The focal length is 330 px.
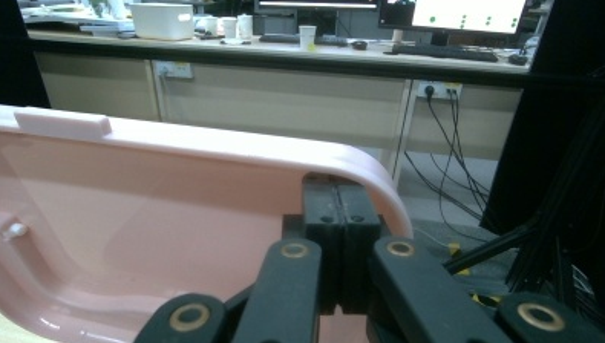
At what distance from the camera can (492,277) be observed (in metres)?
1.263

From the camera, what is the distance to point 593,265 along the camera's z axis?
1.102 m

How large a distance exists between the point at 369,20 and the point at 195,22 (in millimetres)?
990

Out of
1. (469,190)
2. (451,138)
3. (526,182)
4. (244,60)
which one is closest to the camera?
(244,60)

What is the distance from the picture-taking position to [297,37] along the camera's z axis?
5.481 ft

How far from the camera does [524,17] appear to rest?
141.9 centimetres

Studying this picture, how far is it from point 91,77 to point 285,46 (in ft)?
3.256

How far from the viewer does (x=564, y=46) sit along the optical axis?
93.4 cm

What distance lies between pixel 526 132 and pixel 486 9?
2.145 feet

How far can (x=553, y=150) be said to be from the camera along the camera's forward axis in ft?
3.511

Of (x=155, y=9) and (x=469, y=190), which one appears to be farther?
(x=469, y=190)

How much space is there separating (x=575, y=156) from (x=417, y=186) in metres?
0.888

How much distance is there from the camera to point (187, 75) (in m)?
1.564

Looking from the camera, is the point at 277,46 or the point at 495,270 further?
the point at 277,46

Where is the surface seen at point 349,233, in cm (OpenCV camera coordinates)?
(1.1, 1.4, 7.7)

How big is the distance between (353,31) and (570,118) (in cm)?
129.4

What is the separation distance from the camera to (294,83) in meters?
1.478

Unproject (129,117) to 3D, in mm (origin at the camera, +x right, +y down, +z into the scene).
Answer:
(-889, -279, 1691)

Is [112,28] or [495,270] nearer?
[495,270]

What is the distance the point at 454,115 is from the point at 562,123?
1.348 feet

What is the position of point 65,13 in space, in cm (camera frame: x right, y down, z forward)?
(-126.8, -84.7, 175.0)

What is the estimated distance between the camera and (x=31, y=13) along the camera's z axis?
1706 mm

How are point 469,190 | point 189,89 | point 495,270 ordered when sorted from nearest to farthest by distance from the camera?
point 495,270 < point 189,89 < point 469,190
